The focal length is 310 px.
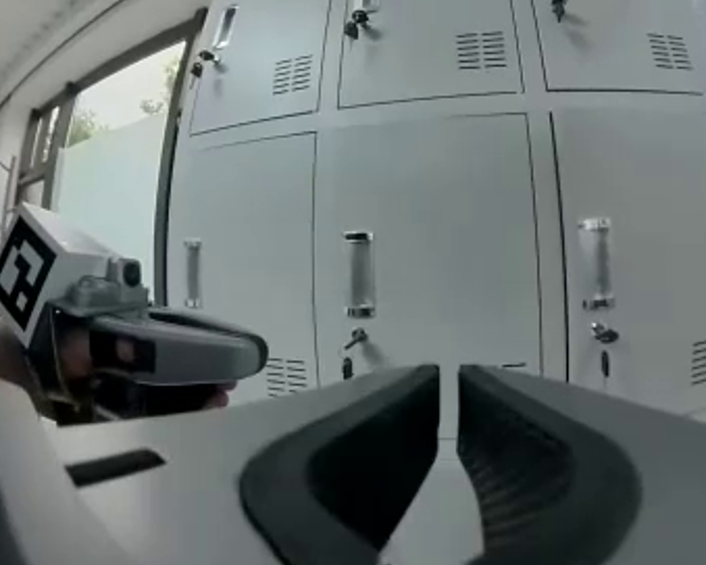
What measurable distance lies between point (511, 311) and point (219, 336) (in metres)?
0.30

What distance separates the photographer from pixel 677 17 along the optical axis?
0.642 ft

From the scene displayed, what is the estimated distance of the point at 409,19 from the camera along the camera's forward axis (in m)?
0.36

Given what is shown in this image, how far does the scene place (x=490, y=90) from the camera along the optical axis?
1.082 feet

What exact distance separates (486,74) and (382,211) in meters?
0.23

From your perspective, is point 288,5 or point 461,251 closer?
point 461,251

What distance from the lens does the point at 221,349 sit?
19.5 centimetres

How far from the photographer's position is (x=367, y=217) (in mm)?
404

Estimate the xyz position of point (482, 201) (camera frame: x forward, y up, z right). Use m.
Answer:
(0.347, 0.096, 0.153)

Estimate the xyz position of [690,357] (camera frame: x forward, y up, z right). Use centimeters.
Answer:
(25.9, -12.5, 41.2)

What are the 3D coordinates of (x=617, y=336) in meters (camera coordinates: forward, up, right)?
(0.291, -0.081, 0.303)

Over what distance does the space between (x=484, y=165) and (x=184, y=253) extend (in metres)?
0.49

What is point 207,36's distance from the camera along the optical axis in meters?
0.51

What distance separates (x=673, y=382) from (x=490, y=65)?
498 mm

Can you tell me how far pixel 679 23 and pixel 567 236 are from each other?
0.41m

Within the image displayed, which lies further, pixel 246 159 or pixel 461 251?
pixel 246 159

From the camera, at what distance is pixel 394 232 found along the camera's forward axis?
39.2cm

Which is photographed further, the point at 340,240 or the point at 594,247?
the point at 340,240

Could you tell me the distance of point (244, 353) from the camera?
20.0cm

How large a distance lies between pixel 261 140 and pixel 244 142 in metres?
0.03

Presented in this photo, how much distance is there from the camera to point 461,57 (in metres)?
0.34
